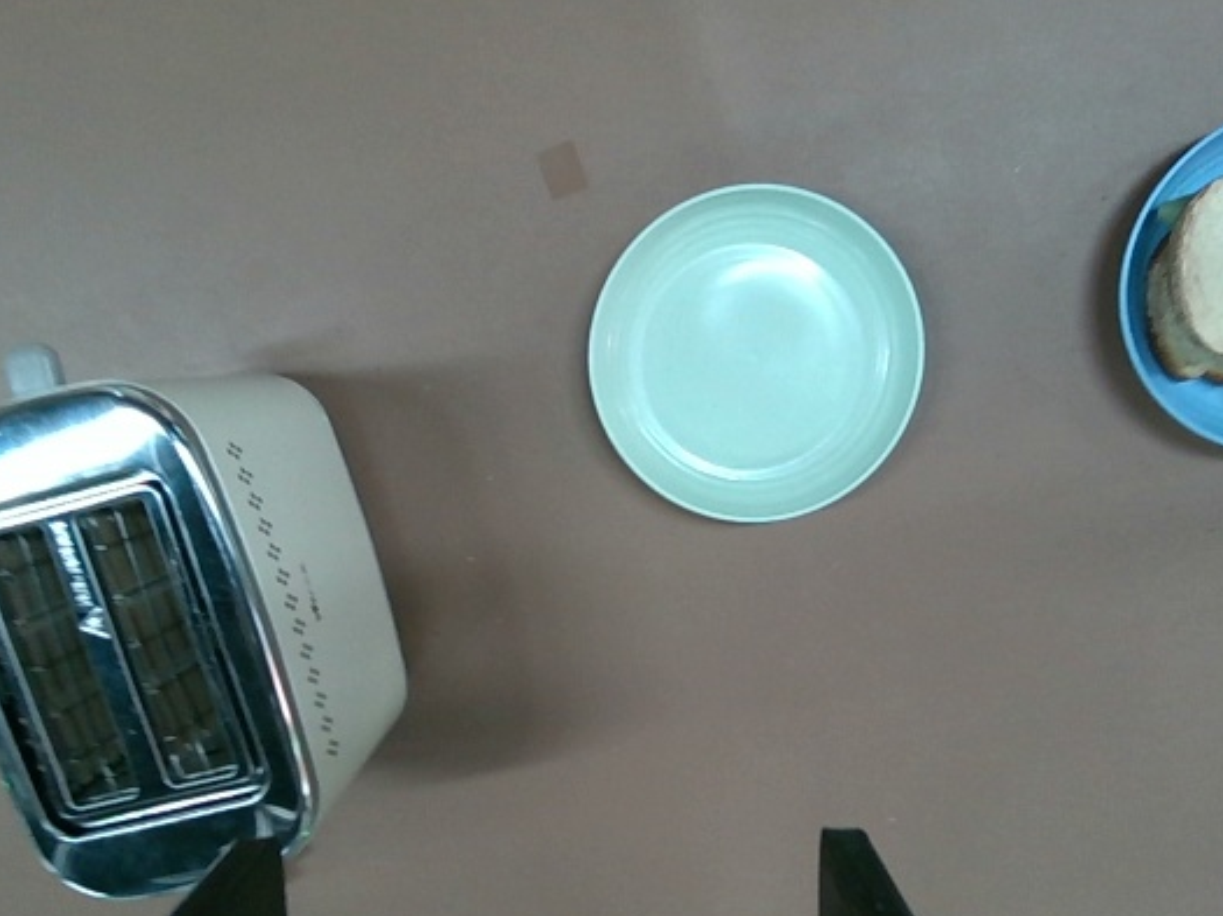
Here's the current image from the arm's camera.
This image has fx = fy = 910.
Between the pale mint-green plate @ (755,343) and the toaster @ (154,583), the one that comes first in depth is the toaster.
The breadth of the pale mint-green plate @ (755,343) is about 0.200 m.
